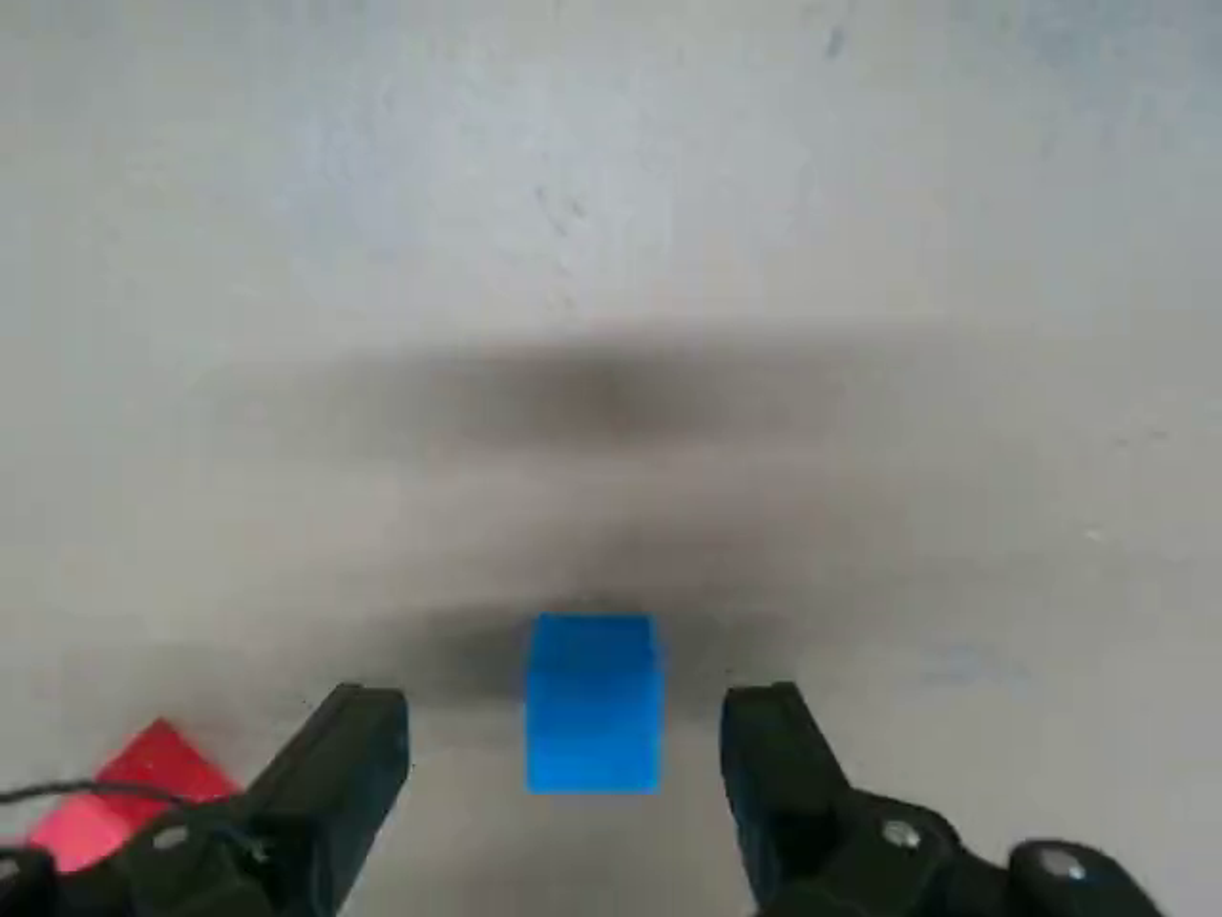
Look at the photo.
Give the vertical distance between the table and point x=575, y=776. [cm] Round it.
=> Relative to the table, the height of point x=575, y=776 is 4cm.
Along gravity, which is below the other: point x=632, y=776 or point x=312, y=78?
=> The one that's lower is point x=312, y=78.
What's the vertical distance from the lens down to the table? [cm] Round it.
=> The lens's height over the table is 20cm.
